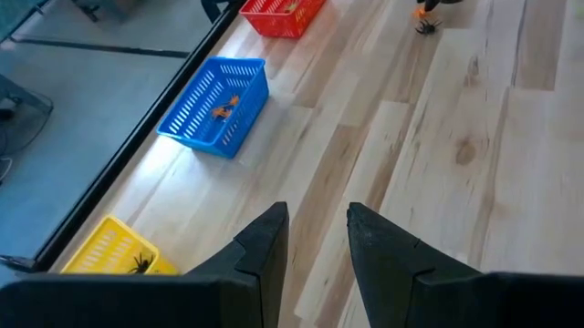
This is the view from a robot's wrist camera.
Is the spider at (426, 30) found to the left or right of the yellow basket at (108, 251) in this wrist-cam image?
Right.
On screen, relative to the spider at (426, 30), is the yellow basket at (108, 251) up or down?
Down.
